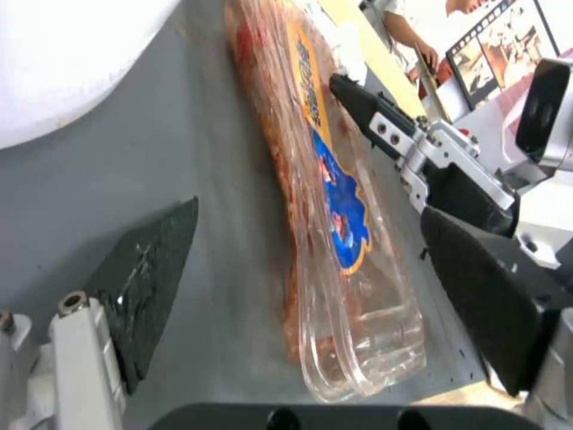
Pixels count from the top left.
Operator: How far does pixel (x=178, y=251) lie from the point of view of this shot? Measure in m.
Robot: 0.11 m
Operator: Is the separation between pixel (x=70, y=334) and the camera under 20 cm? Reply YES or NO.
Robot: YES
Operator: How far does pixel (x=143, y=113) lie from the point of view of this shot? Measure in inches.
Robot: 5 in
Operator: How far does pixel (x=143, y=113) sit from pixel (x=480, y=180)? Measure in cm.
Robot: 18 cm
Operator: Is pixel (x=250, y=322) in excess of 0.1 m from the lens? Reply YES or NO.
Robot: YES
